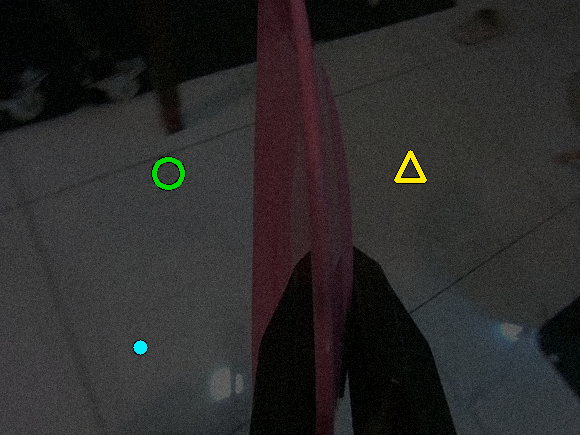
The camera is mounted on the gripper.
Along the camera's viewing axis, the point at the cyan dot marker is 25.6 inches out.
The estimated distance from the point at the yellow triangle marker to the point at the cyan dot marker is 28.2 inches.
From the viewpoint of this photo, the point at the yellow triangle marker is 36.1 inches away.
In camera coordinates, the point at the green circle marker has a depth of 32.0 inches.
